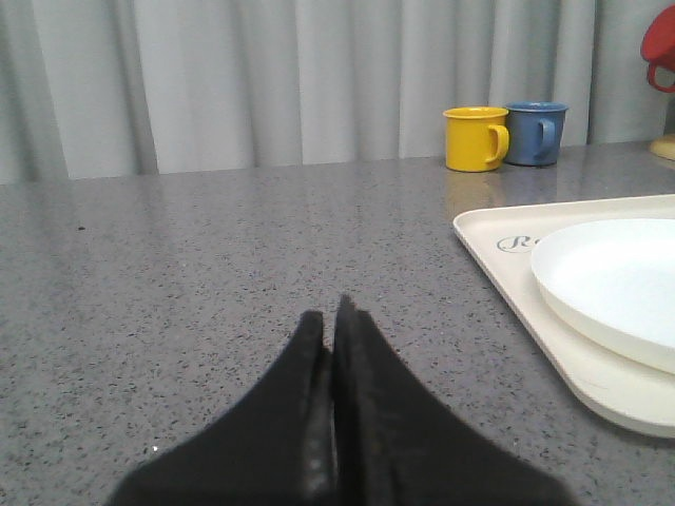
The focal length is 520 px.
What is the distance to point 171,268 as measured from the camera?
40.6cm

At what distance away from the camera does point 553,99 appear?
0.706 m

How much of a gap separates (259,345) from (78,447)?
101 millimetres

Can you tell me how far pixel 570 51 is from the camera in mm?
677

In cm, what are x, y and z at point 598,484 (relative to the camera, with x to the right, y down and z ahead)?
(9.7, 9.5, 19.4)

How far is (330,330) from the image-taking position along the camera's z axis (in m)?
0.314

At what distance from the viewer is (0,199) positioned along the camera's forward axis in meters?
0.635

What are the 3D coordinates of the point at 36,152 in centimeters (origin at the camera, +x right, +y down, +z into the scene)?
(-40.6, -10.4, 70.2)

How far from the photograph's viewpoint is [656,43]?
588mm

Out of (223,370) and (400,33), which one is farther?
(400,33)

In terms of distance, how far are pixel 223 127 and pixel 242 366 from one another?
0.467m

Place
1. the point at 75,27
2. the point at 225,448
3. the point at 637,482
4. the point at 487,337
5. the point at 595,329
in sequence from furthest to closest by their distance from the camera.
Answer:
the point at 75,27 → the point at 487,337 → the point at 595,329 → the point at 637,482 → the point at 225,448

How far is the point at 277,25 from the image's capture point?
2.149ft

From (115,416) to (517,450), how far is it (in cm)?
18.1

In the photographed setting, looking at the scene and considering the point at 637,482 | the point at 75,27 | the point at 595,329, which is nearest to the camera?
the point at 637,482

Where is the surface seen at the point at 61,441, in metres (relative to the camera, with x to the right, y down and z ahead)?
(-0.124, 0.095, 0.233)

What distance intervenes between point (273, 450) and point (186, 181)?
634mm

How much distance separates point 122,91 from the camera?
67.0 cm

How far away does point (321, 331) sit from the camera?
11.1cm

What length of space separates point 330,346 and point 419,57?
1.573 feet

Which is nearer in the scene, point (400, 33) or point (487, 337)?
point (487, 337)

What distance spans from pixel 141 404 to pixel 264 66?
0.513m

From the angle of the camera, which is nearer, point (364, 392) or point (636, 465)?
point (364, 392)
